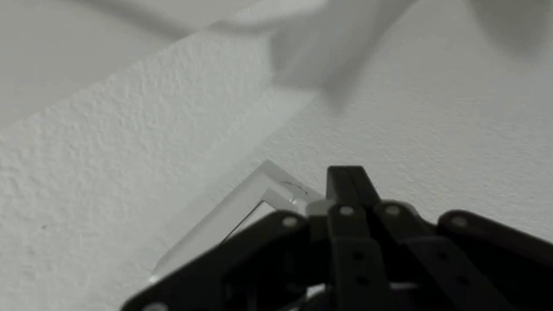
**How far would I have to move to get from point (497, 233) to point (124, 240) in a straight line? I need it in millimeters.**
Approximately 200 mm

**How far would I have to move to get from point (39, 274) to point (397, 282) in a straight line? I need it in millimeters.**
Approximately 171 mm

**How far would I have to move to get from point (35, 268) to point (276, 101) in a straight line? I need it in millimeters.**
Approximately 200 mm

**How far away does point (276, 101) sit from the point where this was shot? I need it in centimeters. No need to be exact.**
Approximately 32 cm

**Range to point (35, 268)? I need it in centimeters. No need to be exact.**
Approximately 19 cm

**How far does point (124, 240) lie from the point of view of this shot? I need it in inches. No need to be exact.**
Approximately 10 in

